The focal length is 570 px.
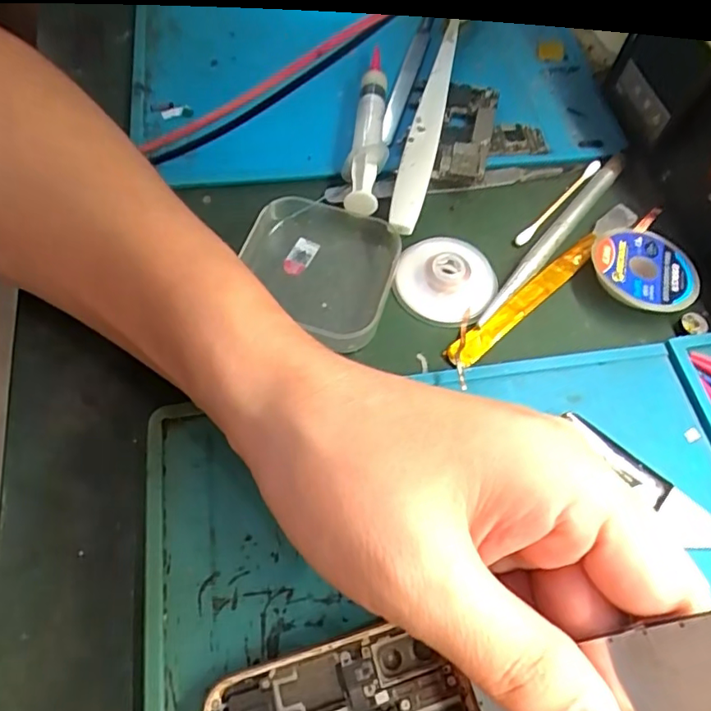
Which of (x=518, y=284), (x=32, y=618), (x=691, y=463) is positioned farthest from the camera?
(x=518, y=284)

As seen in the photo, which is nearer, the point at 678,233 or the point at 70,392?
the point at 70,392

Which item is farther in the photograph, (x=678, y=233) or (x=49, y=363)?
(x=678, y=233)

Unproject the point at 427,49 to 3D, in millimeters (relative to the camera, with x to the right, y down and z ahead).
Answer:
(39, -164, 305)

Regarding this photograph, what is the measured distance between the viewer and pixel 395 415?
0.138 meters

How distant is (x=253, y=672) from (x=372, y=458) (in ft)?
0.272

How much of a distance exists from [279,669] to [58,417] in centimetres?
11.9

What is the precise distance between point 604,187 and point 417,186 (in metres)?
0.095

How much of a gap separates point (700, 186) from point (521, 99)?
0.101 meters

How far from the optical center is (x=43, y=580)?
17.9cm

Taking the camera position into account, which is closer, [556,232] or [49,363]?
[49,363]

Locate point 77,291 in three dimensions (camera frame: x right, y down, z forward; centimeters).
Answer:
(-9.2, -2.1, 18.7)

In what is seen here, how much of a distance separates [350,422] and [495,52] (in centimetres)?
26.2

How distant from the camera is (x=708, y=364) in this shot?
22.7 centimetres

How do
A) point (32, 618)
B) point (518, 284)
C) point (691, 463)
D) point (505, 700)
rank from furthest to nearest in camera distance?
point (518, 284) > point (691, 463) > point (32, 618) > point (505, 700)

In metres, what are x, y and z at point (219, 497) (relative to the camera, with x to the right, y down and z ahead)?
(-0.047, 0.049, 0.195)

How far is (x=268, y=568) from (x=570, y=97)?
275 millimetres

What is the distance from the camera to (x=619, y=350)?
0.230 m

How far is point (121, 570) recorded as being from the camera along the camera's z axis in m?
0.185

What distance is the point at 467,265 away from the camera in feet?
0.779

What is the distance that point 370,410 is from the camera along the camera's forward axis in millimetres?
139

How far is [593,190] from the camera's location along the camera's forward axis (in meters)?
0.271

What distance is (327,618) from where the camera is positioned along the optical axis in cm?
17.9
